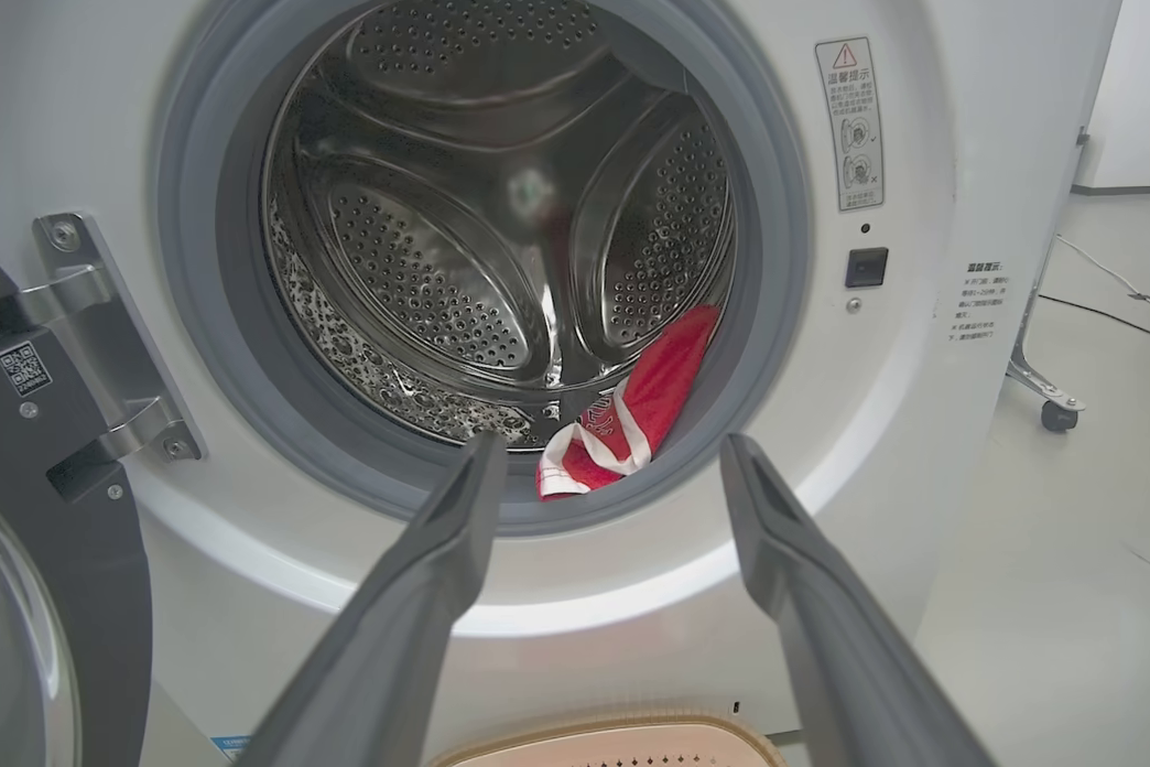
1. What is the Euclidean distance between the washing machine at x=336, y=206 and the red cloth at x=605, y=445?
47.2 cm
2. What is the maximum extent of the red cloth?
12.9 cm
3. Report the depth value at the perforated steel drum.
60.5 cm
